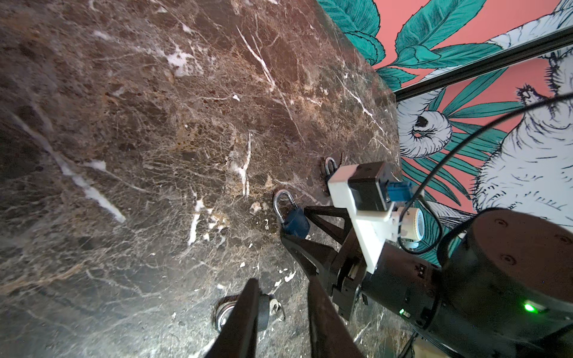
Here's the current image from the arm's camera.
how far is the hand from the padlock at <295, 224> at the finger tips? About 172 mm.
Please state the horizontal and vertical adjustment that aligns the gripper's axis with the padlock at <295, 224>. Right by 22 mm; down by 87 mm.
